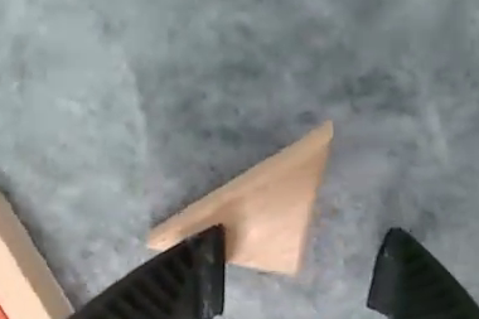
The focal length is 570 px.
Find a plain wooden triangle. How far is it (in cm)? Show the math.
Pixel: (256, 208)
Edge pixels: (235, 177), (295, 274)
Size in pixels = √((295 − 235)² + (274 − 177)²) = 114 px
Real size ≈ 2.6 cm
Distance = focal length × real size ÷ size in pixels = 570 × 2.6 ÷ 114 = 13.0 cm
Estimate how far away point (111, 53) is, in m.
0.114
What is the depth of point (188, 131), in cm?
11.8
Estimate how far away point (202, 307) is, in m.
0.115
